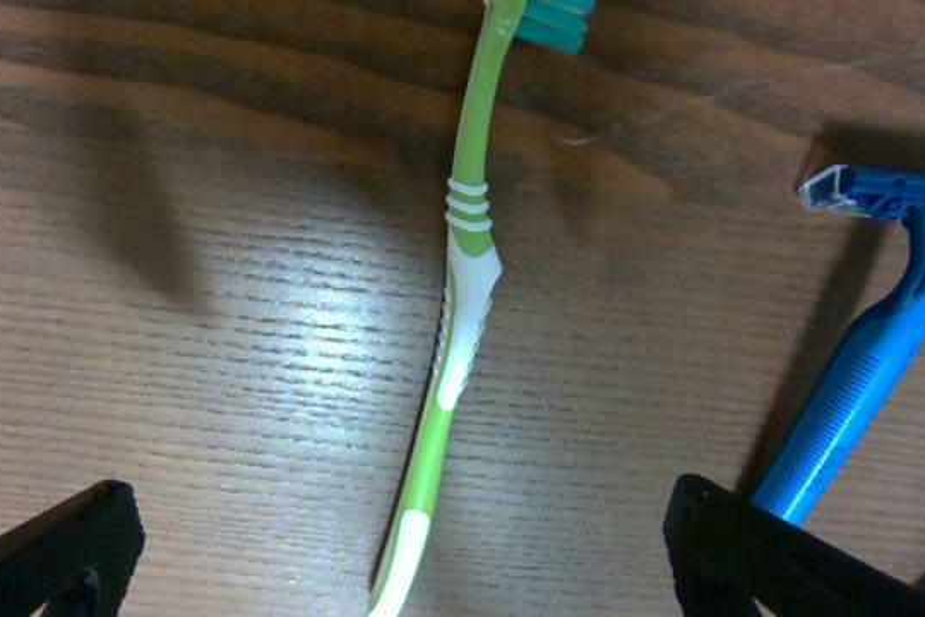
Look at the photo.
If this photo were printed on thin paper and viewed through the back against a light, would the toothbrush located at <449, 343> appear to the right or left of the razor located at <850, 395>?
right
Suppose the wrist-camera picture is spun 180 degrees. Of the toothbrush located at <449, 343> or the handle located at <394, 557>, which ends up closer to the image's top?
the handle
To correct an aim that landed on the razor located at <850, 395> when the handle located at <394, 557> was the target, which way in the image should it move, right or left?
left
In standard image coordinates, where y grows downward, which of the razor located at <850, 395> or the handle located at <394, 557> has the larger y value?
the handle
